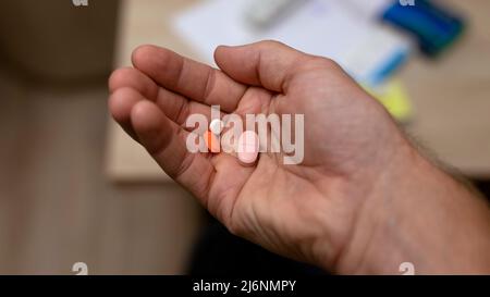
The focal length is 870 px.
Next, the distance between the pink pill at pixel x=247, y=147 and the spot at x=276, y=245. I need it in inches.
2.1 inches
Next, the distance between the spot at x=212, y=138 and the spot at x=141, y=175. I need it in inches.
3.7 inches
The spot at x=141, y=175 or the pink pill at pixel x=247, y=147: which one is farther away from the camera?
The spot at x=141, y=175
Would you say the spot at x=341, y=31 is behind the spot at x=212, y=138, depth-wise, from the camera's view?
Yep
